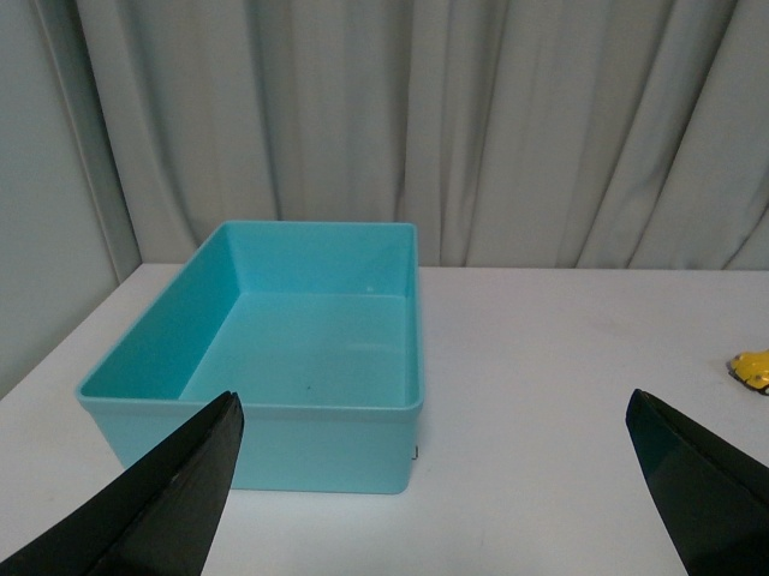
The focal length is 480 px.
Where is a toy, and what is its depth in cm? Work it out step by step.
Pixel: (752, 366)
Edge pixels: (747, 352), (747, 387)
Apparent span = 387 − 352 = 35 px
Real span ≈ 3.8 cm
Distance = focal length × real span / apparent span = 480 × 3.8 / 35 = 52.1 cm
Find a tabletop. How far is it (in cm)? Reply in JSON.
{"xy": [540, 396], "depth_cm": 47.4}
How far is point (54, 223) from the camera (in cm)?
54.2
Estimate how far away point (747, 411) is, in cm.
46.2
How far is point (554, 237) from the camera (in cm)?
64.8
